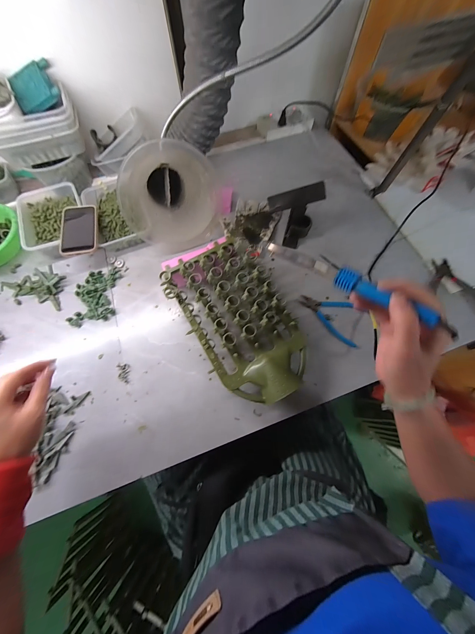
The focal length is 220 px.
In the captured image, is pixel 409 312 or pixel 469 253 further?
pixel 469 253

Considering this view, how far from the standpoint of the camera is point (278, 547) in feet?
0.740

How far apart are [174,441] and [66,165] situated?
2.465 ft

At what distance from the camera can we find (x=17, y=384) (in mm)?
292

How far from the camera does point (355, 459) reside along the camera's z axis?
469 mm

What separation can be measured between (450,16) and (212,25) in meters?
0.875

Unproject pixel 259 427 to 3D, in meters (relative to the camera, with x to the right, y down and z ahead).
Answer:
(0.042, 0.209, 0.410)

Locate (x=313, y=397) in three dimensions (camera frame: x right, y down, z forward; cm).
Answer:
(14.8, 15.7, 42.1)

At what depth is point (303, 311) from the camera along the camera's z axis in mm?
485

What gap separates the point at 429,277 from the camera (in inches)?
20.83

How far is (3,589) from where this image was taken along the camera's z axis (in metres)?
0.243

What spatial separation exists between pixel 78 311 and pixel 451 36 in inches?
56.63

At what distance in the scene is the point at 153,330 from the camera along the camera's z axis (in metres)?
0.488

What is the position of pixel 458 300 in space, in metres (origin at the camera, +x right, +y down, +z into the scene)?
(0.524, -0.038, 0.514)

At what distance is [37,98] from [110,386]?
0.681 m

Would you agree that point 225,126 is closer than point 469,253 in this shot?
No

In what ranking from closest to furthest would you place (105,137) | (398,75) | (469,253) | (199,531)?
1. (199,531)
2. (469,253)
3. (105,137)
4. (398,75)

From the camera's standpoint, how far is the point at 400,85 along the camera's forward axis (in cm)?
73.2

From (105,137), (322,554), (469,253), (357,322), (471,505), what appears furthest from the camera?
(105,137)

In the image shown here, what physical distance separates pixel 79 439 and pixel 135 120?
31.99 inches

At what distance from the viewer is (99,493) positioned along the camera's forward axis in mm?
376

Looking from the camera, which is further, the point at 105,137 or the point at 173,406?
the point at 105,137

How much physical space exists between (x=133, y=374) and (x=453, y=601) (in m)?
0.487
